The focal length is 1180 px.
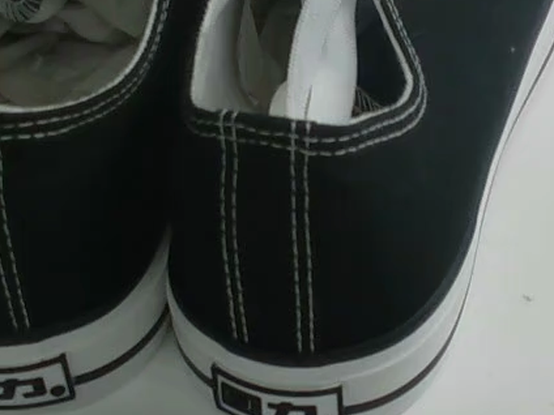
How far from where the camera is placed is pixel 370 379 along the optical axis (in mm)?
257

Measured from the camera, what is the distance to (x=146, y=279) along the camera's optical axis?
274mm

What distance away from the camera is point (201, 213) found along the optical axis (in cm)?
23.3

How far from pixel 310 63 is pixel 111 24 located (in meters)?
0.076

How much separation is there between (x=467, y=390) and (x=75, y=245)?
0.102 m

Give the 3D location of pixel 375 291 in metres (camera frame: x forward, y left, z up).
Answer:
(0.237, -0.020, -0.017)

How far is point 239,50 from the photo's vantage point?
0.239 metres

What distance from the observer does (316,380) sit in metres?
0.251

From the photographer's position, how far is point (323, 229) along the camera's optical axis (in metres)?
0.224

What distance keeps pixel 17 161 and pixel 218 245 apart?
0.042 m

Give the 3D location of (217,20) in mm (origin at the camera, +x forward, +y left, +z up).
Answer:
(234, 12, 37)

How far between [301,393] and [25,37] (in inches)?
4.25

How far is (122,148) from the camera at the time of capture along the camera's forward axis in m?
0.238

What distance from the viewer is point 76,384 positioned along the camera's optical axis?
0.910ft

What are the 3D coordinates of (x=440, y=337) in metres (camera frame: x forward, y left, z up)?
(0.272, -0.038, -0.030)

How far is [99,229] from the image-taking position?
0.248 meters
